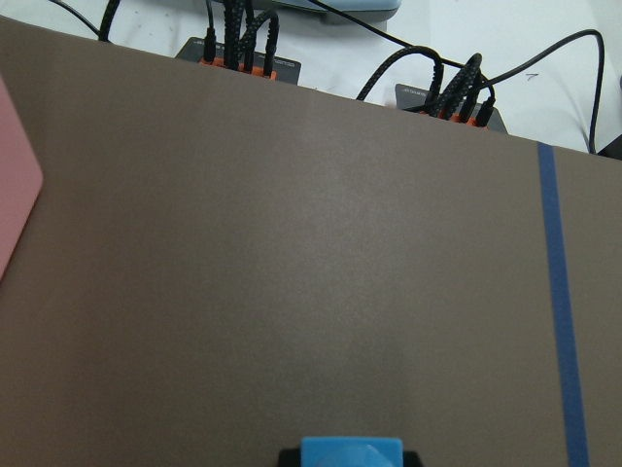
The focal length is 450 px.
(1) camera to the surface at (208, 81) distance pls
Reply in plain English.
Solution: Looking through the camera, the surface at (208, 81) is about 0.240 m away.
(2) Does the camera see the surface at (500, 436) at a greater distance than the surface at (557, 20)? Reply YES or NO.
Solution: NO
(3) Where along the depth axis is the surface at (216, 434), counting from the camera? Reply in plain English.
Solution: The depth at the surface at (216, 434) is 0.169 m.
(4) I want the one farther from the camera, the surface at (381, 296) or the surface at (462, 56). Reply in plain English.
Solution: Between the surface at (381, 296) and the surface at (462, 56), the greater distance from the camera belongs to the surface at (462, 56).
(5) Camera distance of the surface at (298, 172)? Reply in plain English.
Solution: In camera coordinates, the surface at (298, 172) has a depth of 0.226 m.
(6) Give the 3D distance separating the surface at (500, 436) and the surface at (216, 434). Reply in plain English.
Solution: The direct distance between the surface at (500, 436) and the surface at (216, 434) works out to 0.117 m.
